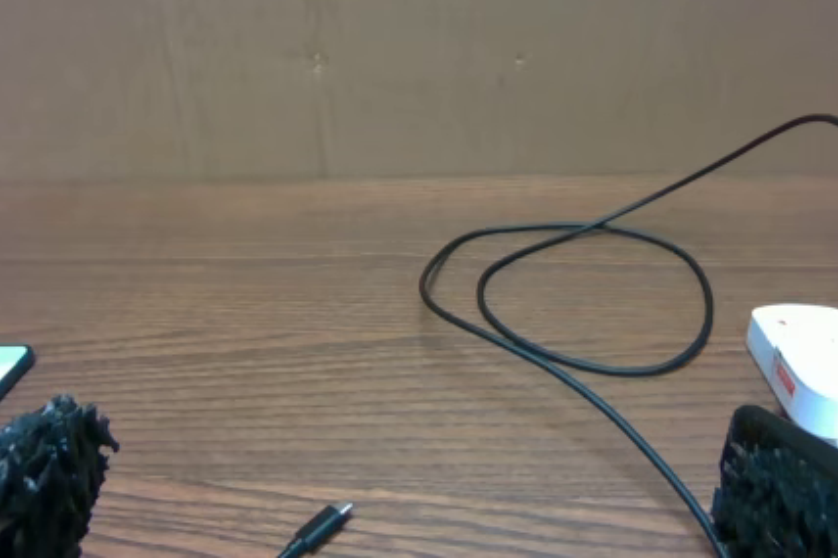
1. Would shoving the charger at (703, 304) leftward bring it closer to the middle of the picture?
yes
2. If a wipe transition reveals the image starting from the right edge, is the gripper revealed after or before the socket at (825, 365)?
after
